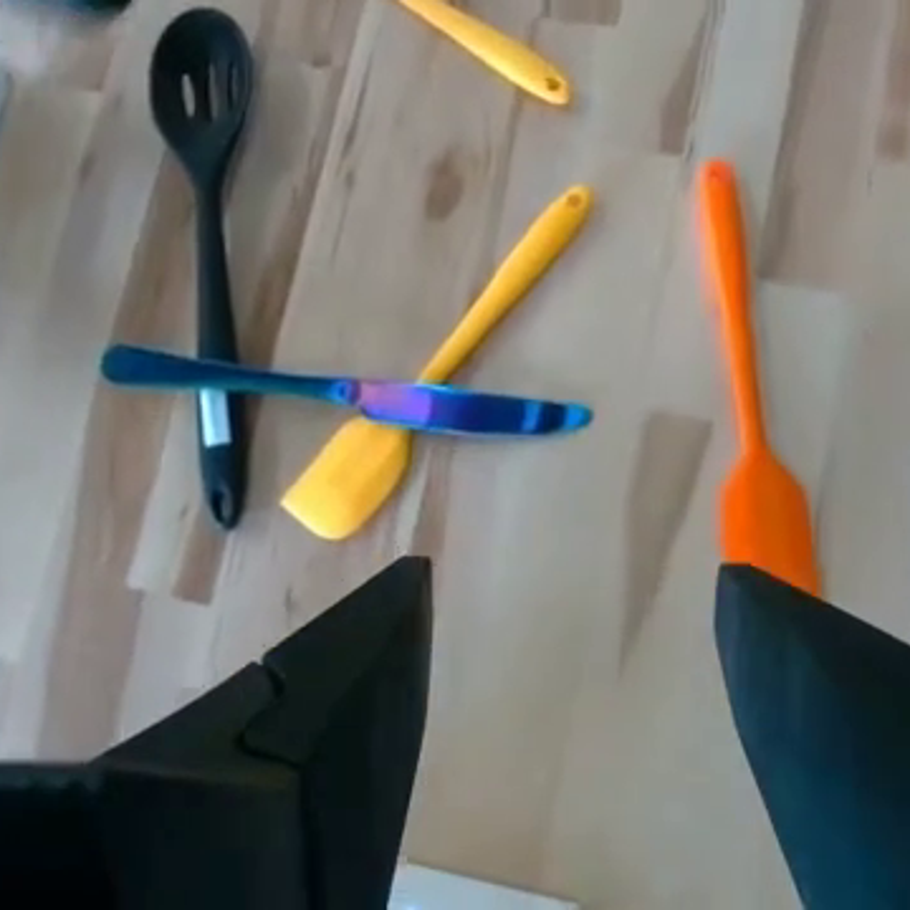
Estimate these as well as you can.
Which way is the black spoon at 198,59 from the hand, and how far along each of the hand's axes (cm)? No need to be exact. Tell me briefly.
16 cm to the left, 11 cm up and 37 cm forward.

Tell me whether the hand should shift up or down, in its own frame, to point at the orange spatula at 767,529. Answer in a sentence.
In the end effector's frame, pointing straight at the orange spatula at 767,529 requires the gripper to move down.

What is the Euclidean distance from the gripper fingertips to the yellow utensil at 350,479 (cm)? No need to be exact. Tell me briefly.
roughly 29 cm

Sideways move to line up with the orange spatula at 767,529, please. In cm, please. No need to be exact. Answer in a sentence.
That's 11 cm to the right.

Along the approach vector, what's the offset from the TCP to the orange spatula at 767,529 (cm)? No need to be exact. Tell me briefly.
Roughly 23 cm.

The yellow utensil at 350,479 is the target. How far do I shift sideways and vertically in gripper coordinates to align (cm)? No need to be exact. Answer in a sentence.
It's 8 cm to the left and 8 cm down.

